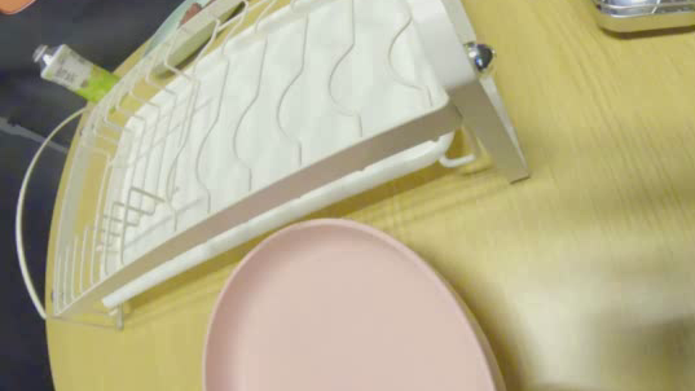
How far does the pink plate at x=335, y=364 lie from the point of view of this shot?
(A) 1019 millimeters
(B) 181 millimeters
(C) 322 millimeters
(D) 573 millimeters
B
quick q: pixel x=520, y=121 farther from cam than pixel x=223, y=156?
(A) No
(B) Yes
A
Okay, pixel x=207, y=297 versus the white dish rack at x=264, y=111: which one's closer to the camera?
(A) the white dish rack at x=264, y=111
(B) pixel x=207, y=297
B
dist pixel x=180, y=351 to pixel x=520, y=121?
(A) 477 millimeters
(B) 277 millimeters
B
